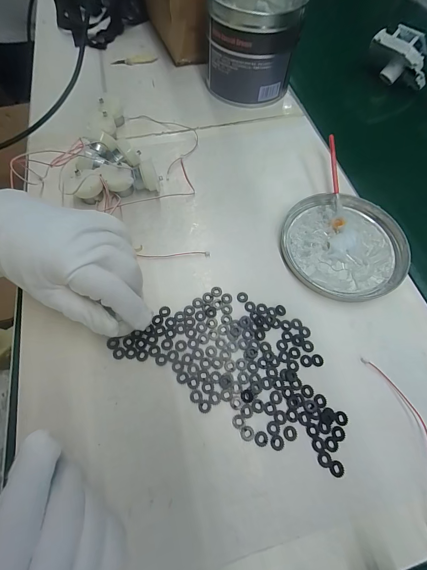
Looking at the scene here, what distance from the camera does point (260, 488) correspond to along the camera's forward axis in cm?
19.1

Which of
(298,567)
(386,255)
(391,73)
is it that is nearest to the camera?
(298,567)

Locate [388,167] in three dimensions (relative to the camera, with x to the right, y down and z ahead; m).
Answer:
(0.343, -0.230, 0.506)

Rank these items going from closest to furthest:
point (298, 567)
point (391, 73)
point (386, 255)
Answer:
point (298, 567), point (386, 255), point (391, 73)

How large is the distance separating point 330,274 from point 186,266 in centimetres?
15.0

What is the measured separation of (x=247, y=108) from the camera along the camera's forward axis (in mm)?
381

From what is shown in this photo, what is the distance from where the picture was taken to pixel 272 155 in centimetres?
33.9

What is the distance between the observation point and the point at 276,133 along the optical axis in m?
0.358

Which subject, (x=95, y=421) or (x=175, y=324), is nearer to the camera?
(x=95, y=421)

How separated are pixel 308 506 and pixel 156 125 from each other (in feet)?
1.448

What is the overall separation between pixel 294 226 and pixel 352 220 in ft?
0.219

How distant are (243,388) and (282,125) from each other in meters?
0.355

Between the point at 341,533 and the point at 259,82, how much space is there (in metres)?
0.485

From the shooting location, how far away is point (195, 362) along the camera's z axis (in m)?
0.226

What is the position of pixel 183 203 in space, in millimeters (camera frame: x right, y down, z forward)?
(-35, -95, 303)

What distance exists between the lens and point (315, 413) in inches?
8.32

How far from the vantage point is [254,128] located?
0.364 meters

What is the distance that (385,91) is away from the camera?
0.437 meters

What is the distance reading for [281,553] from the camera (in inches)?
6.89

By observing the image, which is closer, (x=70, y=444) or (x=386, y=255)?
(x=70, y=444)

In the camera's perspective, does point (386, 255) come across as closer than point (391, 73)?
Yes

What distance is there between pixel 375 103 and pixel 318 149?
22.0cm

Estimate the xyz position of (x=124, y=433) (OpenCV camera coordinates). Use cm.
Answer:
(-6.9, 11.5, 20.0)
